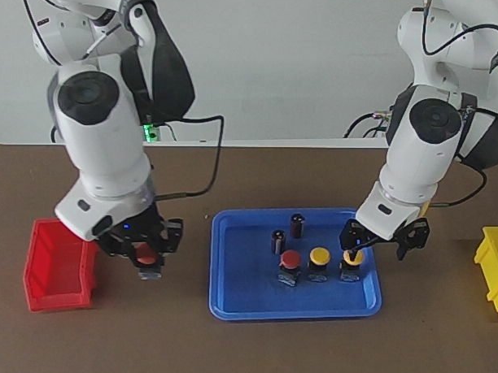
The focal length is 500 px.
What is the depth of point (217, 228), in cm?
106.0
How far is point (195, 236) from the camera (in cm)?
107.9
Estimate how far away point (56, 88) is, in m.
0.531
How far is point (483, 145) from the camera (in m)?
0.717
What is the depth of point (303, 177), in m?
1.185
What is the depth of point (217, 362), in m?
0.915
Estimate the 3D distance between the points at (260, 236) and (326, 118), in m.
1.069
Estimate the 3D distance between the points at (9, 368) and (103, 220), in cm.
44.6
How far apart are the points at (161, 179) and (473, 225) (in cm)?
71.5
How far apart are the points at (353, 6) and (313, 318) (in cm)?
113.8
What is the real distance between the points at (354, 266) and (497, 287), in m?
0.278
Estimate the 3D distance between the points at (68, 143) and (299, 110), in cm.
148.5
